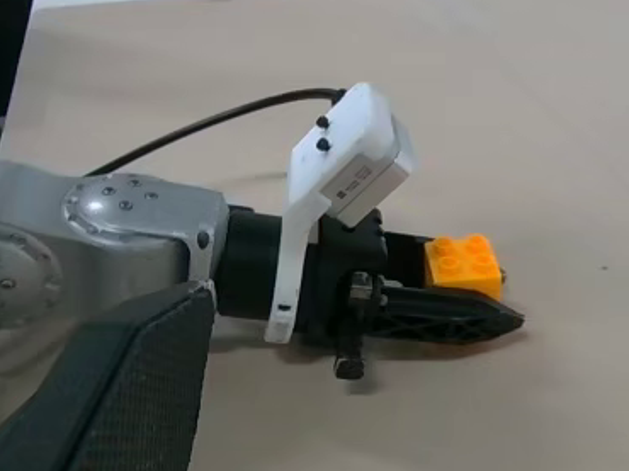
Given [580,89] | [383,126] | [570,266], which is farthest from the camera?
[580,89]

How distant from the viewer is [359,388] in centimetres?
29.3

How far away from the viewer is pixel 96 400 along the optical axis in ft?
0.22

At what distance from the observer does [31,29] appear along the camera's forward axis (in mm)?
653

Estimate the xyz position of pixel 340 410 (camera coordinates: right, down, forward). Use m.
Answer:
(0.012, 0.074, 0.285)

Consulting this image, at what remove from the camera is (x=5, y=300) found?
0.858 feet

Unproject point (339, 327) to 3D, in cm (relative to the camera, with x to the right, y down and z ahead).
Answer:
(1.1, 4.0, 29.5)

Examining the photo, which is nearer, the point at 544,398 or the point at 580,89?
the point at 544,398

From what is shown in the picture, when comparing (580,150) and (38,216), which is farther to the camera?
(580,150)

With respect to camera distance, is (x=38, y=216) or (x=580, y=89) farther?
(x=580, y=89)

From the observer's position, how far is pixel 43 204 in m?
0.26

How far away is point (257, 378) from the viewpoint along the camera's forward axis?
30.1cm

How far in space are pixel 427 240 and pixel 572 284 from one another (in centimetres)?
8.4

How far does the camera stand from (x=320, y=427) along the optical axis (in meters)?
0.28

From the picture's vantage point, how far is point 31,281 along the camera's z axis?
0.848 feet

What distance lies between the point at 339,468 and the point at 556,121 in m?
0.32

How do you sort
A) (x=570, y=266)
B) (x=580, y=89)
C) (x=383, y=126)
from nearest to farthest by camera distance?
(x=383, y=126) → (x=570, y=266) → (x=580, y=89)

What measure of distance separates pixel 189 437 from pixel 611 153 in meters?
0.41

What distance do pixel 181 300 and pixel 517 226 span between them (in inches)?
12.40

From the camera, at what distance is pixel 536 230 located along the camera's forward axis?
0.37 metres

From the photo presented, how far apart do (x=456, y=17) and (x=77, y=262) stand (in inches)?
19.60

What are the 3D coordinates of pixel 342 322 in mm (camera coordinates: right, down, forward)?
(13, 38, 293)
